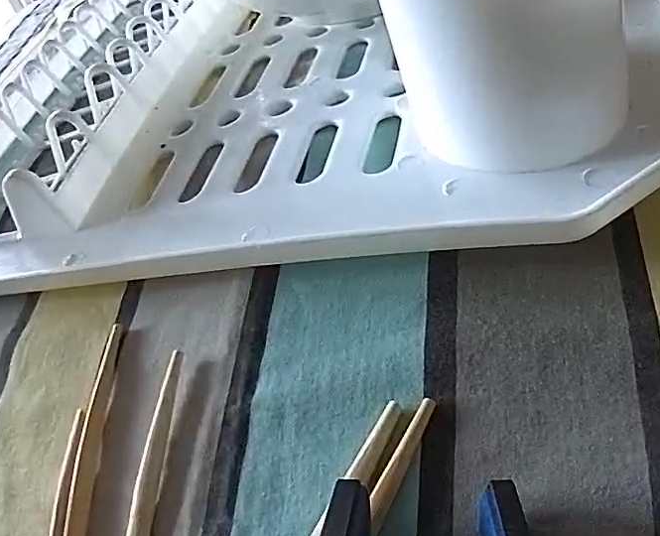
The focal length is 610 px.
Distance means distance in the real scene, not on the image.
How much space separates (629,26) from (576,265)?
4.22 inches

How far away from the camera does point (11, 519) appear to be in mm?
154

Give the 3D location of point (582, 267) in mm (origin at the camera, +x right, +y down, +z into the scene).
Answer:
(66, -1, 151)

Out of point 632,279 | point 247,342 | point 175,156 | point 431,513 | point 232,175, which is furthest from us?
point 175,156

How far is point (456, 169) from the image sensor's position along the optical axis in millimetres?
170

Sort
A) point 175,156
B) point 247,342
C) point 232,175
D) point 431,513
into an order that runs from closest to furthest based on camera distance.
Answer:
point 431,513 → point 247,342 → point 232,175 → point 175,156

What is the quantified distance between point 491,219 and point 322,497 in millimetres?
76

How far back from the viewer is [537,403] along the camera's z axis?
13.0 cm

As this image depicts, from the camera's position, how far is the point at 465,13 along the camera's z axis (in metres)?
0.13

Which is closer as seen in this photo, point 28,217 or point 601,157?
point 601,157

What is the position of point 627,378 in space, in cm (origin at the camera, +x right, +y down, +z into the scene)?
(6.8, 2.5, 12.7)

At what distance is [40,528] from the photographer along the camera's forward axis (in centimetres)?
14.9

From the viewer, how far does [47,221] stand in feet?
0.70

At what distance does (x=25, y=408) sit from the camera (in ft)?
0.59

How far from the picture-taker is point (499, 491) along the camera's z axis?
4.20 inches

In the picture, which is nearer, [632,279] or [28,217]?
[632,279]

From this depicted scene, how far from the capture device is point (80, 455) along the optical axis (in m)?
0.16

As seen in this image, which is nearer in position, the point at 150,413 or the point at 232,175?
the point at 150,413

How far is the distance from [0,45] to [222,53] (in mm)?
362

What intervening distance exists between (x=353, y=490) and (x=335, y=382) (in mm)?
43

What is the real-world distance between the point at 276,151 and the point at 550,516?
0.485ft

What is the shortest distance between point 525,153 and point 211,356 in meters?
0.10

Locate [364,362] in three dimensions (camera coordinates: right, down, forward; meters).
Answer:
(0.009, 0.024, 0.151)
